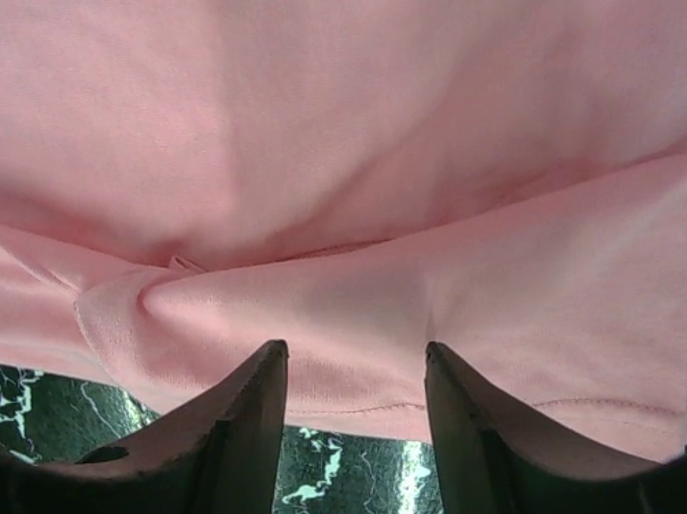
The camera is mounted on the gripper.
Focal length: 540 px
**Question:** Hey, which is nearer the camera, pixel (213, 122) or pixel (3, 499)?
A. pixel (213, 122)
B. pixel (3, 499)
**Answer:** B

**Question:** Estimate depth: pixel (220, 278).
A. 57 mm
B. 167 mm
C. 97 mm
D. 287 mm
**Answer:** B

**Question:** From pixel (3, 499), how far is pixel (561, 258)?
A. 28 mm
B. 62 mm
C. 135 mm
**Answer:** C

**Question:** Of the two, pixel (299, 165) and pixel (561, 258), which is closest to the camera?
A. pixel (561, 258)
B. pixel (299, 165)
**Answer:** A

